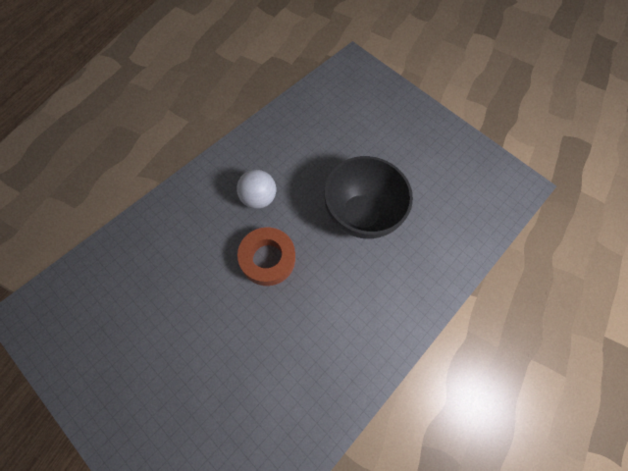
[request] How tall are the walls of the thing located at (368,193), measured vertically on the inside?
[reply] 4cm.
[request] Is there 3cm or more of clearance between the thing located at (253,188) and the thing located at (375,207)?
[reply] Yes.
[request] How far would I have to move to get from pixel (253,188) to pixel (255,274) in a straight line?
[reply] 9cm.
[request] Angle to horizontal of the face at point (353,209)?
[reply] 0°.
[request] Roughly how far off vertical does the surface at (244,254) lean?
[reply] 90°.
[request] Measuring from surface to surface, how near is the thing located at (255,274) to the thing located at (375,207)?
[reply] 5cm.
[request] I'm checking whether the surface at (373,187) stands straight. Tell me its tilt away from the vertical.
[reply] 46°.
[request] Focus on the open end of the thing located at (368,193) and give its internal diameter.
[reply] 9cm.
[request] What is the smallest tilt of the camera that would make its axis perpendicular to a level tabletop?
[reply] 22°.
